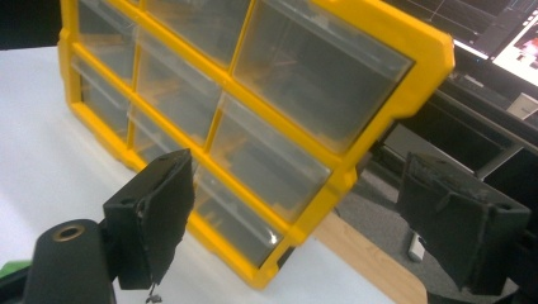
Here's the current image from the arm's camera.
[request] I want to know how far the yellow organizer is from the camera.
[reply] 220 mm
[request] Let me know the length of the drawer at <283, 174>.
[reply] 111 mm
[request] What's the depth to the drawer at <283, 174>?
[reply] 245 mm
